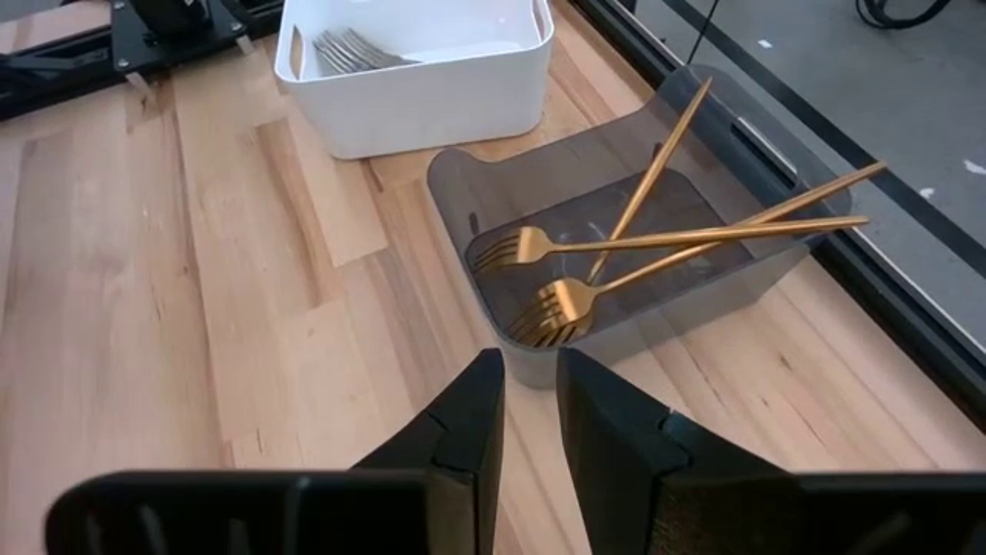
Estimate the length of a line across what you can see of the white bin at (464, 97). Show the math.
Real size ~ 18.1 cm
Opposite edges: (281, 79), (544, 79)
Size in the image = 544 - 281 = 263 px
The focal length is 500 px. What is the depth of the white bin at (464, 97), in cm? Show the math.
Depth = focal length * real size / size in the image = 500 * 18.1 / 263 = 34.4 cm
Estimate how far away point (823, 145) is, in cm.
141.6
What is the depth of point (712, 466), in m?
0.060
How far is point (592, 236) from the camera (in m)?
0.343
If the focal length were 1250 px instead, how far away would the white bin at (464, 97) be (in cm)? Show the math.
Depth = focal length * real size / size in the image = 1250 * 18.1 / 263 = 86.0 cm
